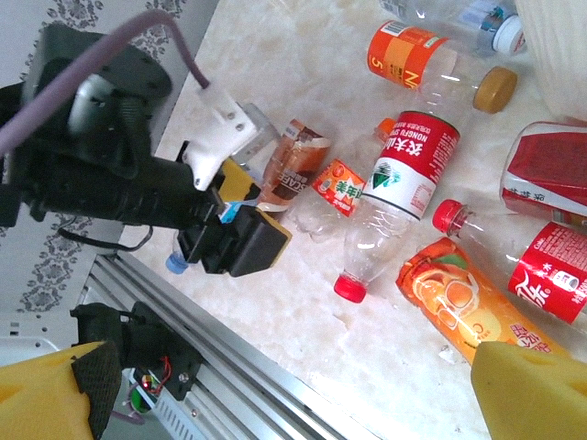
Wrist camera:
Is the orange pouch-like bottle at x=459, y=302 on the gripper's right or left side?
right
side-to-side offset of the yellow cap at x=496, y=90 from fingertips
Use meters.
0.183 right
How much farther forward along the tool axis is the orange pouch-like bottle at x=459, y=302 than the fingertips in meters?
0.152
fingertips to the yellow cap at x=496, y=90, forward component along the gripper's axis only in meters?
0.272
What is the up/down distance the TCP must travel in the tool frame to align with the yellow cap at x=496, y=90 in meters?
0.041 up
